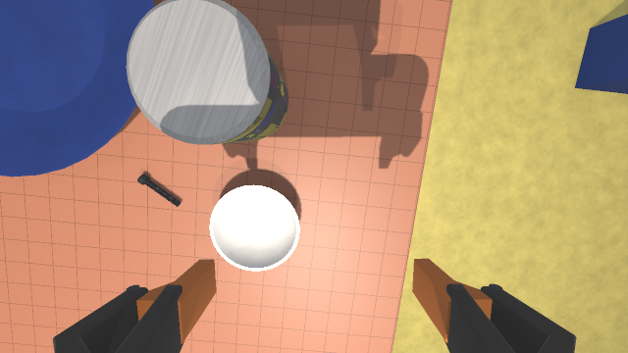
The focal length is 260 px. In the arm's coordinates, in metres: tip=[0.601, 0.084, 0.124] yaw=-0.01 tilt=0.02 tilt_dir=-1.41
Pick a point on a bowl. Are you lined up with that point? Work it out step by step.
Bowl: at (254, 227)
Going straight down, the gripper lands at: (313, 210)
Error right in the image ≈ -0.058 m
Error up in the image ≈ -0.016 m
Image right, in the arm's axes = (cos(yaw), sin(yaw)) = (cos(-0.01), sin(-0.01)) = (1.000, -0.010)
Image up, in the arm's axes = (-sin(yaw), cos(yaw)) = (0.010, 1.000)
Move = error right × image right + error up × image up = -0.058 × (1.000, -0.010) + (-0.016) × (0.010, 1.000) = (-0.058, -0.015) m
New position = tip + move = (0.601, 0.084) + (-0.058, -0.015) = (0.543, 0.069) m
Distance to move = √((-0.058)² + (-0.015)²) = 0.060 m
Lined up (within 0.02 m)? 0.060 ≥ 0.02, so no
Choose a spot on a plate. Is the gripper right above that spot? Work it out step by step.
Plate: at (63, 79)
Going straight down, the gripper lands at: (313, 210)
Error right in the image ≈ -0.223 m
Error up in the image ≈ 0.123 m
Image right, in the arm's axes = (cos(yaw), sin(yaw)) = (cos(-0.01), sin(-0.01)) = (1.000, -0.010)
Image up, in the arm's axes = (-sin(yaw), cos(yaw)) = (0.010, 1.000)
Move = error right × image right + error up × image up = -0.223 × (1.000, -0.010) + 0.123 × (0.010, 1.000) = (-0.222, 0.125) m
New position = tip + move = (0.601, 0.084) + (-0.222, 0.125) = (0.379, 0.209) m
Distance to move = √((-0.222)² + 0.125²) = 0.255 m
Lined up (within 0.02 m)? 0.255 ≥ 0.02, so no
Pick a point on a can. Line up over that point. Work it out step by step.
Can: at (204, 74)
Going straight down, the gripper lands at: (313, 210)
Error right in the image ≈ -0.054 m
Error up in the image ≈ 0.104 m
Image right, in the arm's axes = (cos(yaw), sin(yaw)) = (cos(-0.01), sin(-0.01)) = (1.000, -0.010)
Image up, in the arm's axes = (-sin(yaw), cos(yaw)) = (0.010, 1.000)
Move = error right × image right + error up × image up = -0.054 × (1.000, -0.010) + 0.104 × (0.010, 1.000) = (-0.053, 0.105) m
New position = tip + move = (0.601, 0.084) + (-0.053, 0.105) = (0.548, 0.189) m
Distance to move = √((-0.053)² + 0.105²) = 0.118 m
Lined up already (within 0.02 m)? 0.118 ≥ 0.02, so no
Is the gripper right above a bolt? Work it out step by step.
Bolt: at (156, 188)
Going straight down, the gripper lands at: (313, 210)
Error right in the image ≈ -0.148 m
Error up in the image ≈ 0.025 m
Image right, in the arm's axes = (cos(yaw), sin(yaw)) = (cos(-0.01), sin(-0.01)) = (1.000, -0.010)
Image up, in the arm's axes = (-sin(yaw), cos(yaw)) = (0.010, 1.000)
Move = error right × image right + error up × image up = -0.148 × (1.000, -0.010) + 0.025 × (0.010, 1.000) = (-0.148, 0.026) m
New position = tip + move = (0.601, 0.084) + (-0.148, 0.026) = (0.453, 0.110) m
Distance to move = √((-0.148)² + 0.026²) = 0.150 m
Lined up (within 0.02 m)? 0.150 ≥ 0.02, so no
